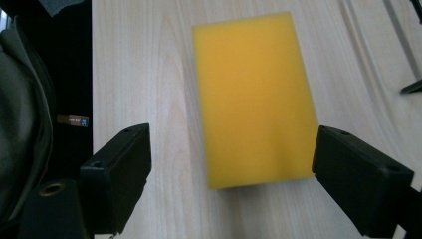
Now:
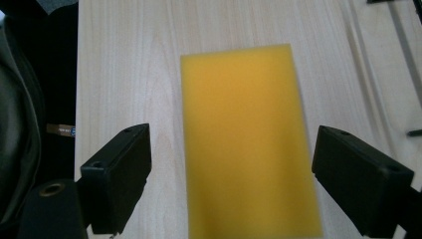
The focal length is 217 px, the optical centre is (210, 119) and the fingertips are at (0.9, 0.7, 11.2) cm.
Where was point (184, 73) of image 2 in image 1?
[195, 43]
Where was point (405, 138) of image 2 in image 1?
[399, 96]
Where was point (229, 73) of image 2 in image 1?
[236, 39]
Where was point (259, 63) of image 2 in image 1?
[263, 31]
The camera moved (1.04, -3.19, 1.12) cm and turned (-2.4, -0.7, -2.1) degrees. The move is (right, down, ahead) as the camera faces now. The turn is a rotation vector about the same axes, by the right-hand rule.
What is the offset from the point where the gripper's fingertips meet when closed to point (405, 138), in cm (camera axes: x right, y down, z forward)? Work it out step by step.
Match in image 1: (399, 96)
Lens distortion: small
Without the rotation = (399, 96) rotated by (2.4, 0.7, 2.1) degrees = (406, 94)
Shift in y = 94 − 138 = -44 px
Pixels from centre = 94 − 119 = -25 px
Depth = (focal length × move down − pixels from centre × move ahead) / shift = (217 × (-3.19) − (-25) × 1.12) / (-44) = (-692.23 − (-28)) / (-44) = -664.23 / (-44) = 15.1 cm
Right of the camera ≈ 13.7 cm
Down from the camera ≈ 1.4 cm
Offset = (right, down, depth) − fingertips = (13.7, 1.4, 15.1) − (0.9, 0.7, 11.2) = (12.8, 0.7, 3.9) cm
Would closing now pinch that exact spot? no
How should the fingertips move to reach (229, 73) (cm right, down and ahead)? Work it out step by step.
Match in image 1: (236, 39)
Lens distortion: small
Without the rotation = (236, 39) rotated by (2.4, 0.7, 2.1) degrees = (242, 29)
Shift in y = 29 − 73 = -44 px
Pixels from centre = 29 − 119 = -90 px
Depth = (focal length × move down − pixels from centre × move ahead) / shift = (217 × (-3.19) − (-90) × 1.12) / (-44) = (-692.23 − (-100.8)) / (-44) = -591.43 / (-44) = 13.4 cm
Right of the camera = (x − centre x) × depth / focal length = (229 − 210) × 13.4 / 217 = 1.2 cm
Down from the camera = (y − centre y) × depth / focal length = (73 − 119) × 13.4 / 217 = -2.8 cm
Offset = (right, down, depth) − fingertips = (1.2, -2.8, 13.4) − (0.9, 0.7, 11.2) = (0.3, -3.5, 2.2) cm
Would closing now pinch that exact spot? no
